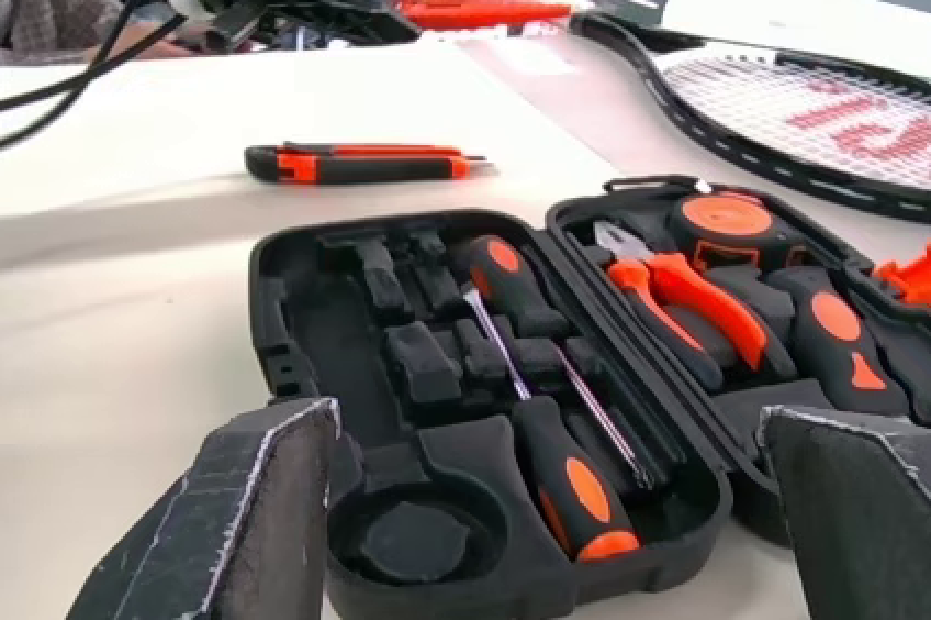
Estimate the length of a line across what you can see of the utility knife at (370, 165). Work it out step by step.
Physical size ≈ 14.1 cm
Endpoints: (246, 163), (475, 167)
Size in the image = sqrt((475 - 246)^2 + (167 - 163)^2) = 229 px
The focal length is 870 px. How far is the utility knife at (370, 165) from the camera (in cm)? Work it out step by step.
Distance from the camera = focal length * physical size / size in the image = 870 * 14.1 / 229 = 53.6 cm
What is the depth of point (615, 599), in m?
0.284
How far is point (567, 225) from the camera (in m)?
0.462
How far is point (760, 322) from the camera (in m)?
0.372
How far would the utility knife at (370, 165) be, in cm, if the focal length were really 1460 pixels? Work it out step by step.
Distance from the camera = focal length * physical size / size in the image = 1460 * 14.1 / 229 = 89.9 cm
